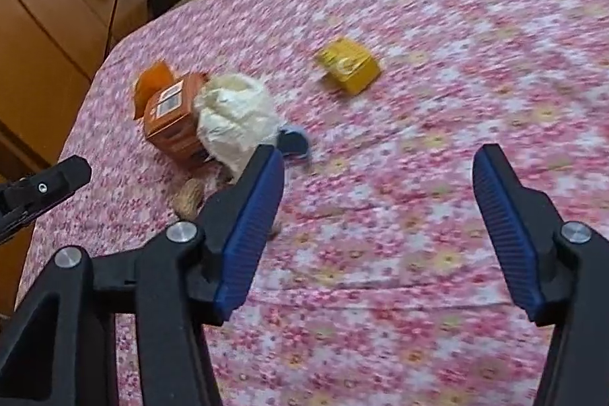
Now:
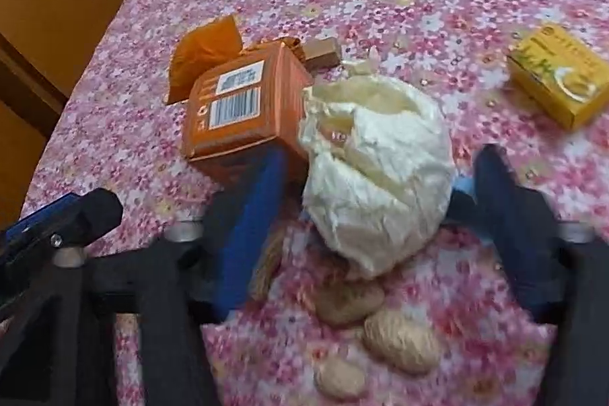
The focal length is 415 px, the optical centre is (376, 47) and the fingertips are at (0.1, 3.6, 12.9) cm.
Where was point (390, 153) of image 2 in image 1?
[235, 105]
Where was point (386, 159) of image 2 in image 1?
[233, 107]
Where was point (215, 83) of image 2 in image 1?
[158, 97]
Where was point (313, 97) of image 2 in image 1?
[203, 90]
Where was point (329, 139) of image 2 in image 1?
[207, 103]
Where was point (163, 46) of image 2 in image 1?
[129, 99]
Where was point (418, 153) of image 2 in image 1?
[250, 105]
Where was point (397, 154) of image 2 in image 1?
[238, 105]
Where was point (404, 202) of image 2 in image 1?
[243, 127]
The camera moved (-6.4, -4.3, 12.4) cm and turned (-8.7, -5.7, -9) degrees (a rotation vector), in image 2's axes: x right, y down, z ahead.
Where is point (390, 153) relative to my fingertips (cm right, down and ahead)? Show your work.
Match in image 1: (235, 105)
Lens distortion: small
Without the rotation = (235, 105) rotated by (8.7, 5.7, 9) degrees = (278, 22)
Parallax in y = 22 − 153 = -131 px
Pixels from centre = 22 − 47 = -25 px
Depth = (focal length × move down − pixels from centre × move ahead) / parallax = (415 × (-4.3) − (-25) × 12.4) / (-131) = (-1784.5 − (-310)) / (-131) = -1474.5 / (-131) = 11.3 cm
Right of the camera = (x − centre x) × depth / focal length = (390 − 376) × 11.3 / 415 = 0.4 cm
Down from the camera = (y − centre y) × depth / focal length = (153 − 47) × 11.3 / 415 = 2.9 cm
Offset = (right, down, depth) − fingertips = (0.4, 2.9, 11.3) − (0.1, 3.6, 12.9) = (0.3, -0.7, -1.6) cm
Between the fingers? maybe
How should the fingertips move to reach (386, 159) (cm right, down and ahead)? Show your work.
Match in image 1: (233, 107)
Lens distortion: small
Without the rotation = (233, 107) rotated by (8.7, 5.7, 9) degrees = (276, 24)
Parallax in y = 24 − 159 = -135 px
Pixels from centre = 24 − 47 = -23 px
Depth = (focal length × move down − pixels from centre × move ahead) / parallax = (415 × (-4.3) − (-23) × 12.4) / (-135) = (-1784.5 − (-285.2)) / (-135) = -1499.3 / (-135) = 11.1 cm
Right of the camera = (x − centre x) × depth / focal length = (386 − 376) × 11.1 / 415 = 0.3 cm
Down from the camera = (y − centre y) × depth / focal length = (159 − 47) × 11.1 / 415 = 3.0 cm
Offset = (right, down, depth) − fingertips = (0.3, 3.0, 11.1) − (0.1, 3.6, 12.9) = (0.2, -0.6, -1.8) cm
Between the fingers? maybe
